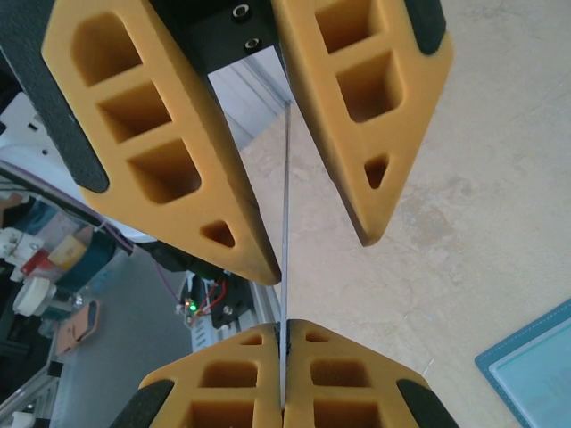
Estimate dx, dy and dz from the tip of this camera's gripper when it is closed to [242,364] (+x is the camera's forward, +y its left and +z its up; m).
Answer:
(-0.023, 0.009, 0.003)

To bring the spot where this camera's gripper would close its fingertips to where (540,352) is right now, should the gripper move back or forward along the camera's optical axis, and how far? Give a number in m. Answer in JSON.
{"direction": "forward", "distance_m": 0.159}

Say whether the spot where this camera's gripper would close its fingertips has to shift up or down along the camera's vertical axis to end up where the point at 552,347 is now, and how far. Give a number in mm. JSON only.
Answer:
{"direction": "down", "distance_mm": 63}

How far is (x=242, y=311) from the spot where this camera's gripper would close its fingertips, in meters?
0.396

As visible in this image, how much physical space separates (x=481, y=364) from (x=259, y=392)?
28.1 cm

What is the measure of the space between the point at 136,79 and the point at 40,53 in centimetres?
1.7

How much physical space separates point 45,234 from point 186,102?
1.033 metres

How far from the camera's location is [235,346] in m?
0.076

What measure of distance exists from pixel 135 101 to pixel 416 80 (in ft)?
0.169

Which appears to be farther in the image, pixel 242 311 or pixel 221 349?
pixel 242 311

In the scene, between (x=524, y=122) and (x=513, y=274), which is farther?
(x=524, y=122)

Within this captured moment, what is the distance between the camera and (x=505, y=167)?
0.348 meters

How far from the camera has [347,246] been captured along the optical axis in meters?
0.424

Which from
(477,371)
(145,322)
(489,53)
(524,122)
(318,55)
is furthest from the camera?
(145,322)

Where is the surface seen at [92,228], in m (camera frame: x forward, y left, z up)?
(0.855, 0.468, -0.041)

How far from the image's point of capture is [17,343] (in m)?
2.909

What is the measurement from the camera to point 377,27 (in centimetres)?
6.5

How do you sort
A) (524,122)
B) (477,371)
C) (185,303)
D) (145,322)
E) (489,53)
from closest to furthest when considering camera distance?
(477,371) < (524,122) < (489,53) < (185,303) < (145,322)

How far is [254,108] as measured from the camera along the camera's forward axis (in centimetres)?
74.2

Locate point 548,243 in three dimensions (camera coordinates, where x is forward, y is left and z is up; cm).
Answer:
(29.1, -22.1, -2.7)

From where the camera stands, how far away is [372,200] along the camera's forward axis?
0.068 m

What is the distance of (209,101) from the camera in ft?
0.302

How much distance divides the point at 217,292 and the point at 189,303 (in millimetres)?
60

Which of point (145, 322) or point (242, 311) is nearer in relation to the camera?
point (242, 311)

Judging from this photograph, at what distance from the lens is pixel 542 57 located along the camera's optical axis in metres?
0.387

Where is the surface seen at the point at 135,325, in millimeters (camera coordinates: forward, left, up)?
(638, 271, -208)

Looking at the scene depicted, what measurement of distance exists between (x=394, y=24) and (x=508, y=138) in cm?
37.2
